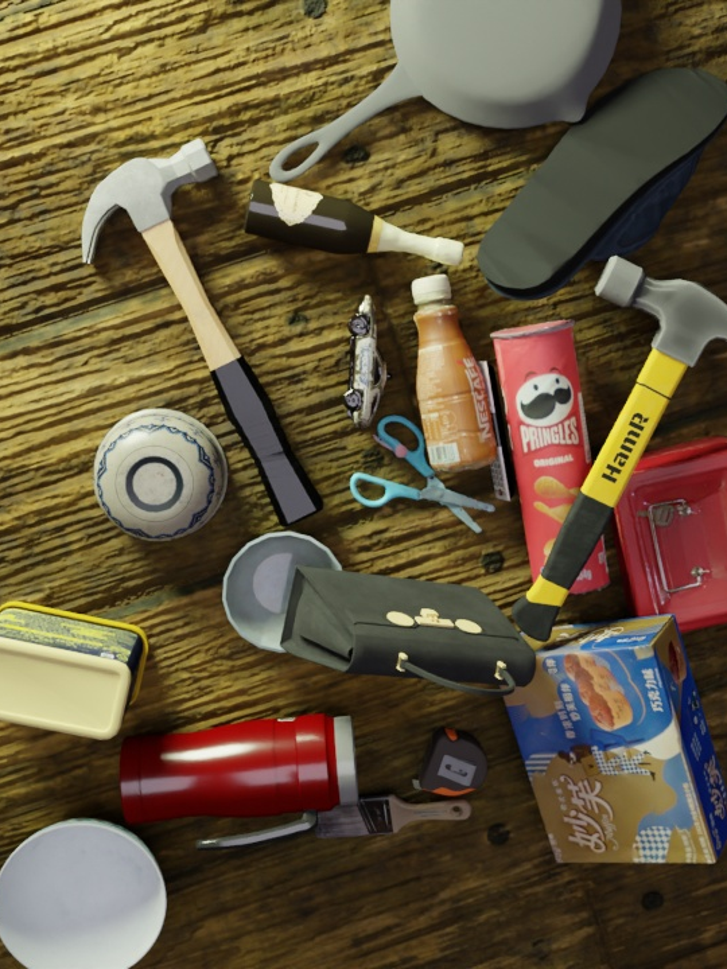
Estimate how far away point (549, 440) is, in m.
1.038
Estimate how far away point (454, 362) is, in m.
1.030
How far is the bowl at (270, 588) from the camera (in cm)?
108.1
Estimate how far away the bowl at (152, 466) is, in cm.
104.5
